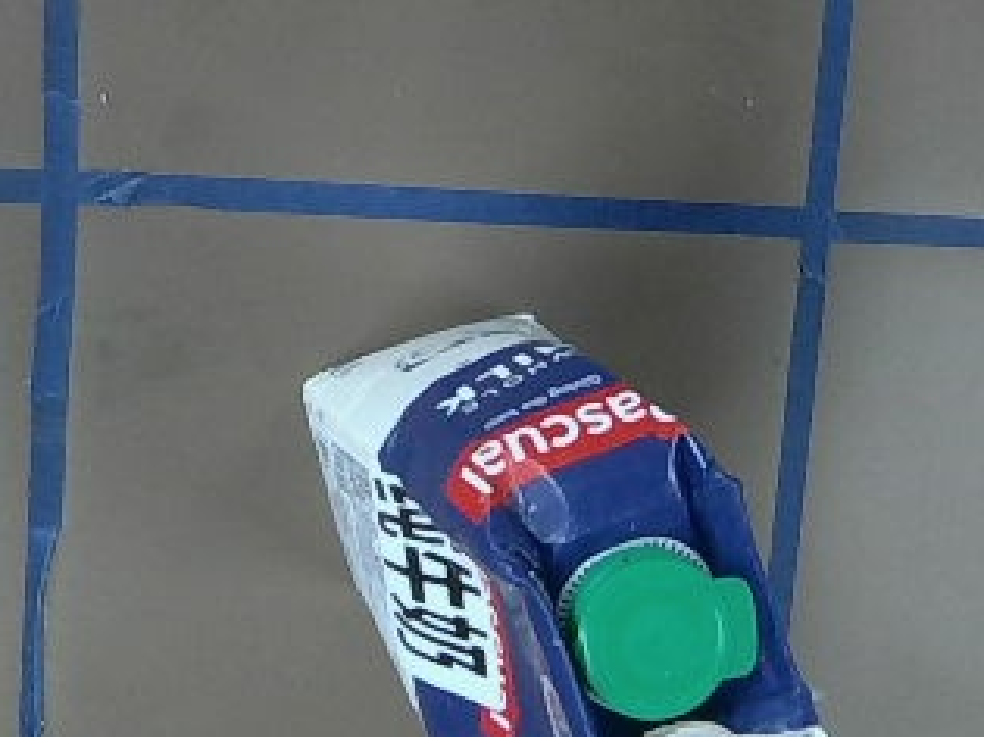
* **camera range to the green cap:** 27.1 centimeters
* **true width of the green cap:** 3.5 centimeters
